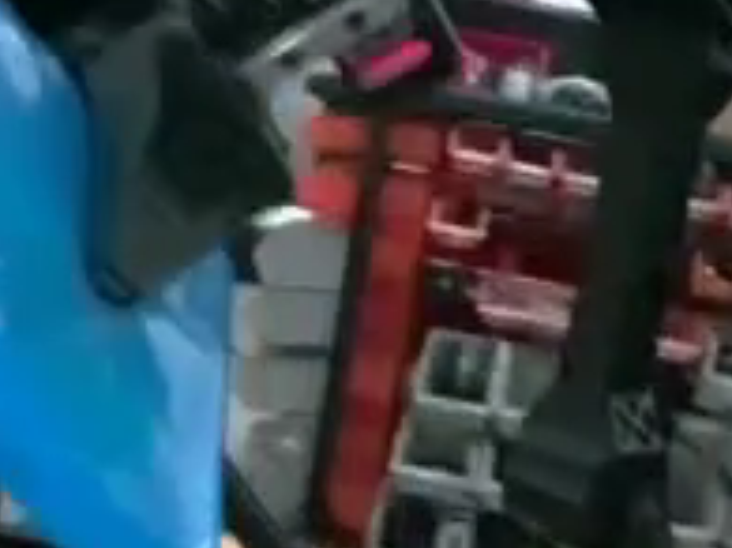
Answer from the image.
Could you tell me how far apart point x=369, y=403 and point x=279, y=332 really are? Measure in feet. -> 1.1
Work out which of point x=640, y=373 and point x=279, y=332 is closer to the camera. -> point x=640, y=373
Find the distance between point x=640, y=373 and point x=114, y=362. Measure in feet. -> 1.5
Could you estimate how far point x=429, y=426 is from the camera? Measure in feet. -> 8.0
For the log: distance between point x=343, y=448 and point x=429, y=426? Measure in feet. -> 1.1
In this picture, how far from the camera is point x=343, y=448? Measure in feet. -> 8.8
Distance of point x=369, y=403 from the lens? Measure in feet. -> 8.6
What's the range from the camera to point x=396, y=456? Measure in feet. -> 8.1
